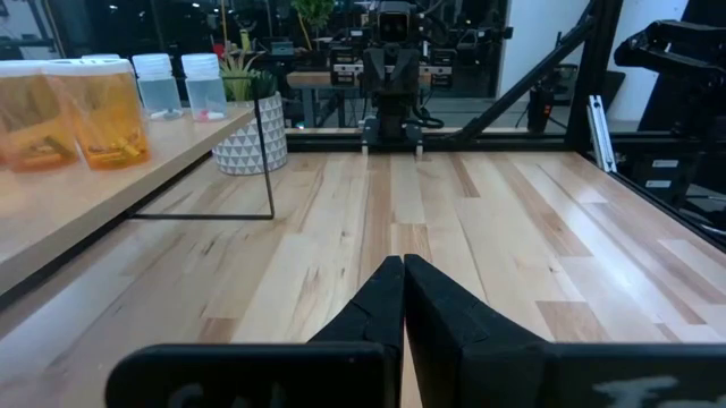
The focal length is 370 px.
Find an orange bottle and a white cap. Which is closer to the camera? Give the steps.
Orange bottle: at (92, 83), depth: about 21.8 cm
White cap: at (200, 64), depth: about 35.0 cm
Compare the depths: 21.8 < 35.0
Closer to the camera: orange bottle
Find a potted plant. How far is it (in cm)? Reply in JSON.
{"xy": [238, 153], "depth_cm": 62.0}
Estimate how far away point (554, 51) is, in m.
0.663
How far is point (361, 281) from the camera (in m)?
0.367
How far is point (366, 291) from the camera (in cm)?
8.0
